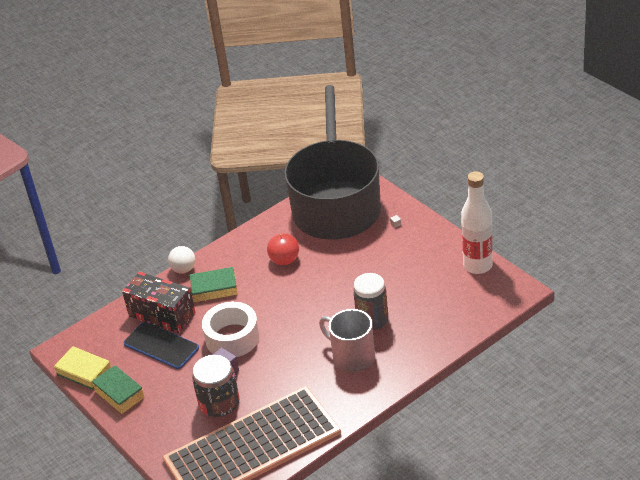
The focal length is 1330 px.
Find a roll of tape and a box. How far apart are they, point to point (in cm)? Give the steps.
Roll of tape: at (227, 318), depth ~ 265.2 cm
Box: at (159, 302), depth ~ 262.8 cm
Gap across the image ~ 13.7 cm
Depth gap = 265.2 - 262.8 = 2.4 cm
Distance = sqrt(gap across the image**2 + depth gap**2) = sqrt(13.7**2 + 2.4**2) = 13.9 cm
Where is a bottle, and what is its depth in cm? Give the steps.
Position in the image: (476, 227)
Edge pixels: (462, 222), (491, 222)
Span in the image = 491 - 462 = 29 px
Real span ~ 5.7 cm
Distance from the camera = focal length * real span / span in the image = 1330 * 5.7 / 29 = 261.4 cm
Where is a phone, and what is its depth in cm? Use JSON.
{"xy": [161, 345], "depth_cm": 262.9}
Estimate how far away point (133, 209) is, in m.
4.359
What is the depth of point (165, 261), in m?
4.154
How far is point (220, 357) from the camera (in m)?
2.468
